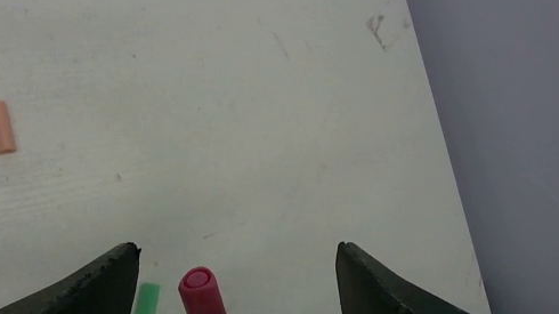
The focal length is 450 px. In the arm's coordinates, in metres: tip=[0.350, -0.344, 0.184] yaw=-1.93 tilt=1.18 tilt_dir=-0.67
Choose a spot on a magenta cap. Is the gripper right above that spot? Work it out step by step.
Magenta cap: pixel (203, 305)
Going straight down, the gripper lands at: (85, 269)
Offset right in the picture ≈ -0.010 m (as if seen from straight overhead; perspective puts the point's pixel right of the landing spot)
Offset up in the picture ≈ -0.017 m
Picture right, in the arm's axes = (cos(yaw), sin(yaw)) = (cos(-1.93), sin(-1.93)) = (-0.352, -0.936)
Picture up, in the arm's axes = (-sin(yaw), cos(yaw)) = (0.936, -0.352)
Move = offset right × picture right + offset up × picture up = -0.010 × (-0.352, -0.936) + (-0.017) × (0.936, -0.352) = (-0.012, 0.015) m
Target = tip + move = (0.350, -0.344) + (-0.012, 0.015) = (0.338, -0.329) m
Distance to move = √((-0.012)² + 0.015²) = 0.019 m
Lined up (within 0.02 m)? 0.019 < 0.02, so yes
